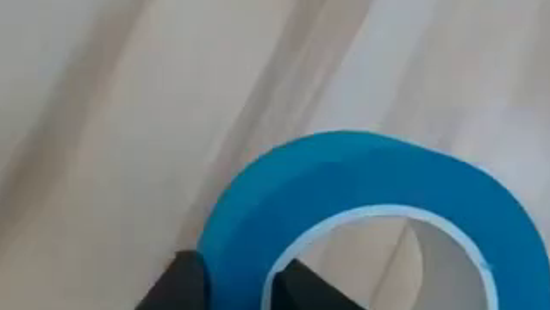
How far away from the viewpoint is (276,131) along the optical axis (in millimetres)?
165

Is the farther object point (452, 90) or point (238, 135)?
point (452, 90)

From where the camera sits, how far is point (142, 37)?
143 millimetres

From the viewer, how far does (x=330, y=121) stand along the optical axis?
17.4 centimetres

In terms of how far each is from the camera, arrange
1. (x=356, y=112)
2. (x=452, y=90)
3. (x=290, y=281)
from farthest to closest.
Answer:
1. (x=452, y=90)
2. (x=356, y=112)
3. (x=290, y=281)

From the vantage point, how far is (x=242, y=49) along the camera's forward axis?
0.521 feet

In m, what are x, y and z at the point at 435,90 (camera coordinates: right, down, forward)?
(0.052, -0.021, 0.198)

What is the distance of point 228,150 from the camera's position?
156 mm

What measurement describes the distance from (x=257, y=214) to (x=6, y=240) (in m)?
0.07

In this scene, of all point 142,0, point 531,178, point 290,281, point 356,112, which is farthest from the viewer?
point 531,178

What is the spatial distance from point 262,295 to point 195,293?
17 mm

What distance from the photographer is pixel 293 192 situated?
100 millimetres

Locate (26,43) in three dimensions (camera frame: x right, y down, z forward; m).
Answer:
(-0.060, -0.027, 0.127)

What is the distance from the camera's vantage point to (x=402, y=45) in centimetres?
19.0

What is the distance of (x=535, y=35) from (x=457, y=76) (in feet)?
0.14

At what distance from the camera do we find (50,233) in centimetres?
12.9

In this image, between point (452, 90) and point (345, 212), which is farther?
point (452, 90)

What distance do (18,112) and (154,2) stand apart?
0.05 meters

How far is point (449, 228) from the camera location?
0.11 meters

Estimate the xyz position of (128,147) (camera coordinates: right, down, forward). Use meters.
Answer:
(-0.038, -0.002, 0.141)

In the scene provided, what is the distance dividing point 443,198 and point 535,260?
23 millimetres

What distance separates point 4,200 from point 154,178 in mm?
38

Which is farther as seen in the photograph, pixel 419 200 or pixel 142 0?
pixel 142 0
